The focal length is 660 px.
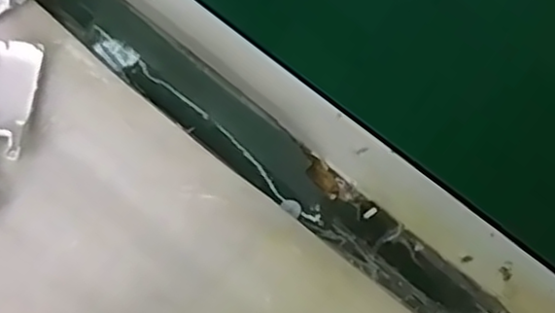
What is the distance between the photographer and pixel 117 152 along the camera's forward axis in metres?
0.481

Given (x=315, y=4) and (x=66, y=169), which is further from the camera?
(x=315, y=4)

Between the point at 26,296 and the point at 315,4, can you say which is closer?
the point at 26,296

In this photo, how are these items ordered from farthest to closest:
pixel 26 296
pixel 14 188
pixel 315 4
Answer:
pixel 315 4, pixel 14 188, pixel 26 296

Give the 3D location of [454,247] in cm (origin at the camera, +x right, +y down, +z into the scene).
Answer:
(11.8, 6.1, 43.3)

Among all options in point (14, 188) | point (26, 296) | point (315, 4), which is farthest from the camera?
point (315, 4)

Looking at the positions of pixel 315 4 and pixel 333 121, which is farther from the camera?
pixel 315 4

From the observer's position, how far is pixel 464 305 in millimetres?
409

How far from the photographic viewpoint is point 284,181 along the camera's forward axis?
46.3 centimetres

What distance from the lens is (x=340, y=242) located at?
0.438 meters

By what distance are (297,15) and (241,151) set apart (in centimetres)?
30.1

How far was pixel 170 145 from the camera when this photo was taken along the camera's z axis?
0.491 meters

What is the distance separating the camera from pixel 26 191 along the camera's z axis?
0.470 m

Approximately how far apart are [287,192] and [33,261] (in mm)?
175

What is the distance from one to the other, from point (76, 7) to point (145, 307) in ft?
0.905

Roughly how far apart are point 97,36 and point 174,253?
22.0cm

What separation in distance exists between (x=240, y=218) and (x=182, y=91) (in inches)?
4.97

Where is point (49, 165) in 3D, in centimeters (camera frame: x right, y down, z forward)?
(-16.2, 0.8, 47.9)

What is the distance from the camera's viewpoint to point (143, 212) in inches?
17.68

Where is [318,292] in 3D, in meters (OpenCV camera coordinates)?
(0.025, 0.083, 0.396)

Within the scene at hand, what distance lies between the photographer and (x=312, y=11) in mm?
741

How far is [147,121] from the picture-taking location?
51.1 cm

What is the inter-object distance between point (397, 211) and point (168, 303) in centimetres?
16.4
